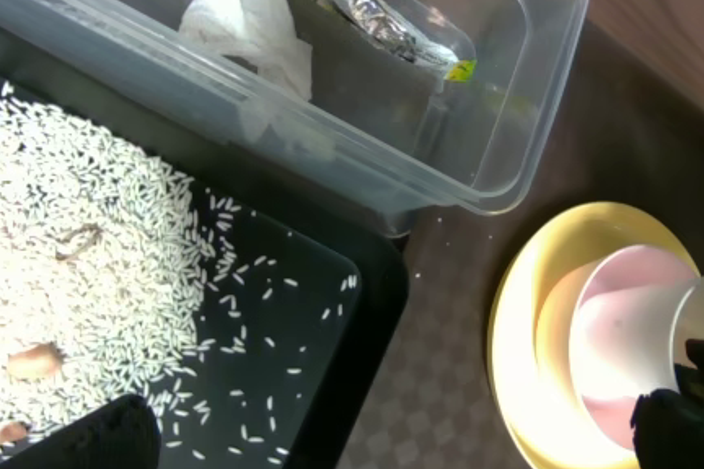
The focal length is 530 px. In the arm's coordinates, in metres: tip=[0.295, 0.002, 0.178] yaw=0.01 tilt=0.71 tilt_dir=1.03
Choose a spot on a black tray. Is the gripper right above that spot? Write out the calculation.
Black tray: at (331, 249)
Spot straight below the gripper: (236, 345)
Error right in the image: about 0.046 m
Error up in the image: about 0.050 m
Image right, in the arm's axes = (cos(yaw), sin(yaw)) = (cos(0.01), sin(0.01)) = (1.000, 0.010)
Image up, in the arm's axes = (-sin(yaw), cos(yaw)) = (-0.010, 1.000)
Move = error right * image right + error up * image up = 0.046 * (1.000, 0.010) + 0.050 * (-0.010, 1.000) = (0.045, 0.050) m
Goal = tip + move = (0.295, 0.002) + (0.045, 0.050) = (0.340, 0.052) m
Length of the move = sqrt(0.045^2 + 0.050^2) = 0.067 m
Lined up (within 0.02 m)? 0.067 >= 0.02, so no
